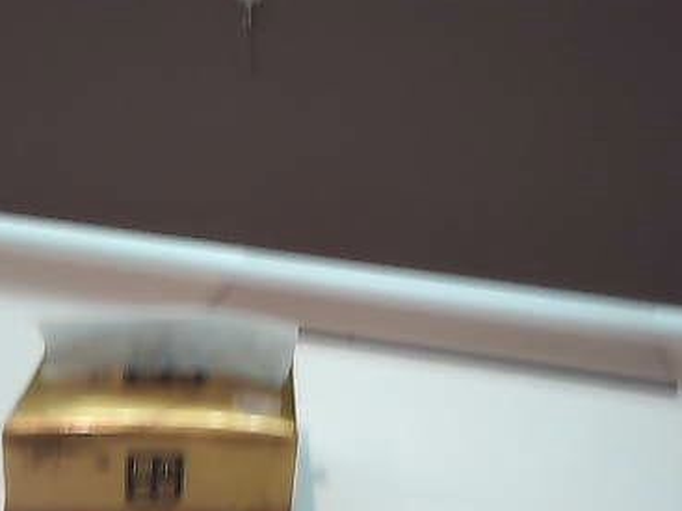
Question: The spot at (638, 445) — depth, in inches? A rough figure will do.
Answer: I'd say 21 in.

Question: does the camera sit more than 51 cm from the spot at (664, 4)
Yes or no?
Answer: yes

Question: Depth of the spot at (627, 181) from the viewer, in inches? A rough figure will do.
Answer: About 27 in.

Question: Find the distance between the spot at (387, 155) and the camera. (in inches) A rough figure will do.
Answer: Around 28 in.

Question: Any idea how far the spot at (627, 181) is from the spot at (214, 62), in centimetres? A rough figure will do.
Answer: 36 cm or so.

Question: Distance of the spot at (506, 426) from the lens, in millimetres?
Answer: Close to 545 mm.

